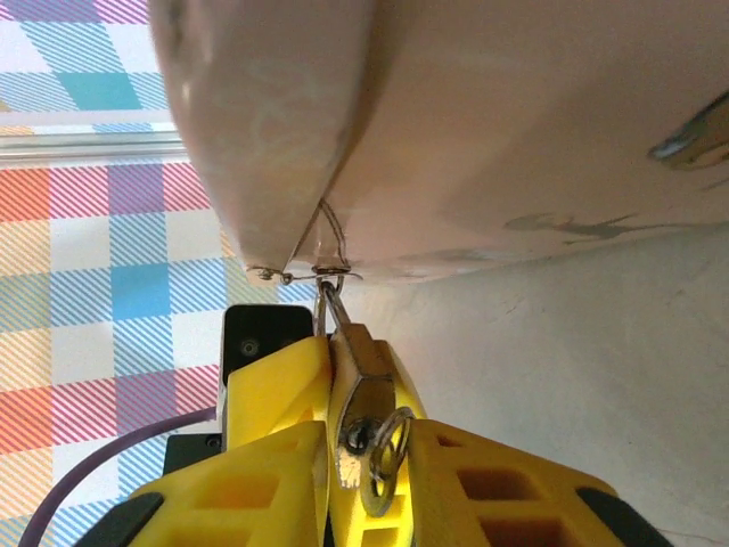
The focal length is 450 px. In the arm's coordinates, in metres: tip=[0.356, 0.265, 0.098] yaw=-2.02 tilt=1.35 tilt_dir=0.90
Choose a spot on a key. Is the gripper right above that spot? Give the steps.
Key: at (359, 382)
Where the gripper would land: (699, 393)
Gap right in the image ≈ -0.005 m
Gap up in the image ≈ 0.012 m
Image right, in the arm's axes = (cos(yaw), sin(yaw)) = (cos(-2.02), sin(-2.02)) = (-0.434, -0.901)
Image up, in the arm's axes = (-sin(yaw), cos(yaw)) = (0.901, -0.434)
Move = gap right × image right + gap up × image up = -0.005 × (-0.434, -0.901) + 0.012 × (0.901, -0.434) = (0.013, -0.001) m
Goal = tip + move = (0.356, 0.265) + (0.013, -0.001) = (0.369, 0.264) m
Distance to move = √(0.013² + (-0.001)²) = 0.013 m
Lined up (within 0.02 m)? 0.013 < 0.02, so yes
